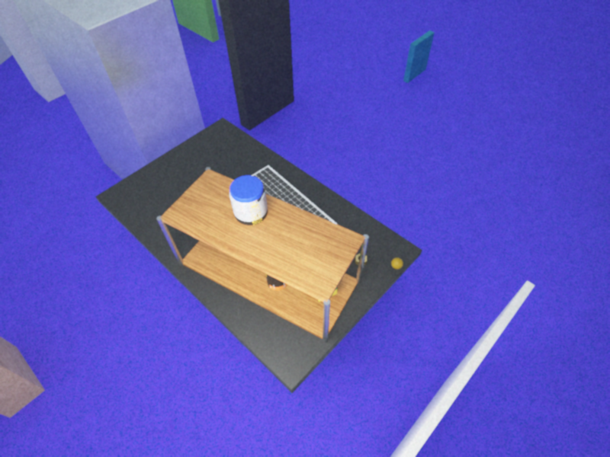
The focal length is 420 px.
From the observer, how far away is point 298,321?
1133 mm

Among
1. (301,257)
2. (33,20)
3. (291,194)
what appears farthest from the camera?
(33,20)

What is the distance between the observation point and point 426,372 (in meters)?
1.761

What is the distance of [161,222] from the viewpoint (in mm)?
1086

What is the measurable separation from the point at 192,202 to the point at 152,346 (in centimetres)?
102.2

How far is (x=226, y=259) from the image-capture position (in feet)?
4.122

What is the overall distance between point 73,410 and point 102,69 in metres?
1.345

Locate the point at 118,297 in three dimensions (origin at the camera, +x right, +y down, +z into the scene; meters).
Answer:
(-0.894, 0.331, 2.006)

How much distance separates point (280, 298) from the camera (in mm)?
1175

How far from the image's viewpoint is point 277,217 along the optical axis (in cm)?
107.7

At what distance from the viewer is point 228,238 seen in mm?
1039

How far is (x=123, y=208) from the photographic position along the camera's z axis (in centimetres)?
139.9

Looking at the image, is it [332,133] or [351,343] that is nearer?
[351,343]

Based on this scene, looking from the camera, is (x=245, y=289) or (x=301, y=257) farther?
(x=245, y=289)

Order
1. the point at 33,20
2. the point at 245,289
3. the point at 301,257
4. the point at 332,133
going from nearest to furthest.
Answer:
the point at 301,257, the point at 245,289, the point at 33,20, the point at 332,133

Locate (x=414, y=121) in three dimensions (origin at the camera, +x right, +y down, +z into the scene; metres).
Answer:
(0.715, -0.700, 2.734)

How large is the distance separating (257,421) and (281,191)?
3.063ft

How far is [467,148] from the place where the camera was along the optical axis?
256.9 cm

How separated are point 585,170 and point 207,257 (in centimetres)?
230.3

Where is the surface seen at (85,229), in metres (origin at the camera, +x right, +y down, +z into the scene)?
(-1.183, 0.006, 2.257)

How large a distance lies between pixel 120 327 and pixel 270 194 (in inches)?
41.59

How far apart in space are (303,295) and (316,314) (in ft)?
0.228

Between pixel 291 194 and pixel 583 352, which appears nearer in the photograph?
pixel 291 194
